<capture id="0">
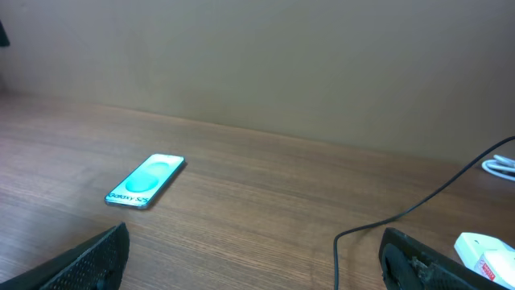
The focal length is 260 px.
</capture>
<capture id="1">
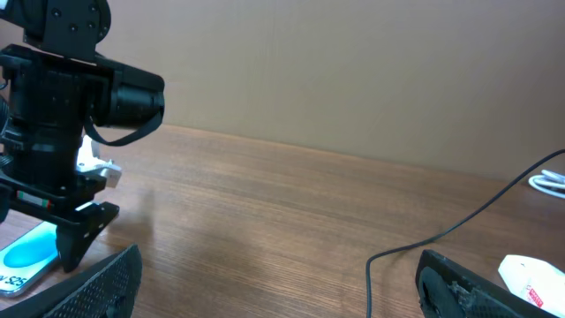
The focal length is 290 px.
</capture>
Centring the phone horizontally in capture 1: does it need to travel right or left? Right
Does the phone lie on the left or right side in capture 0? Left
